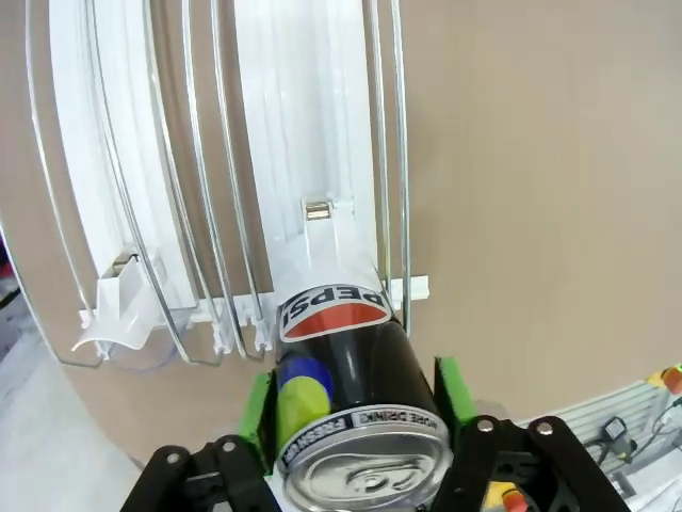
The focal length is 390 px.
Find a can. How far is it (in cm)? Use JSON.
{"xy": [363, 436], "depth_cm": 9.0}
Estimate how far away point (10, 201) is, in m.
0.197
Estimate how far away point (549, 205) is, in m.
0.230
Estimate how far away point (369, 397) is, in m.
0.101
